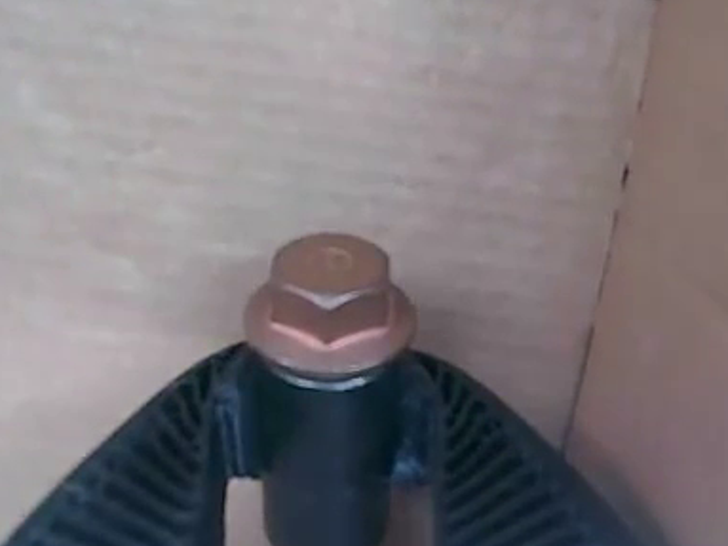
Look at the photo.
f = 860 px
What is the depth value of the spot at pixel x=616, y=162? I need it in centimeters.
Its depth is about 13.0 cm.
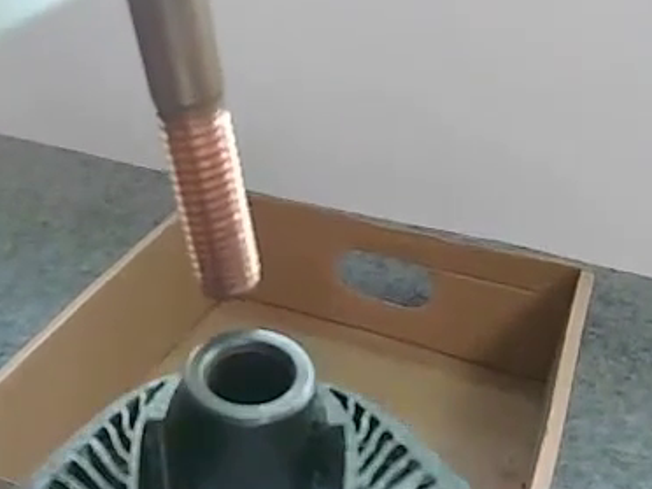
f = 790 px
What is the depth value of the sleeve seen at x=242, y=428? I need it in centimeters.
Its depth is about 10.4 cm.
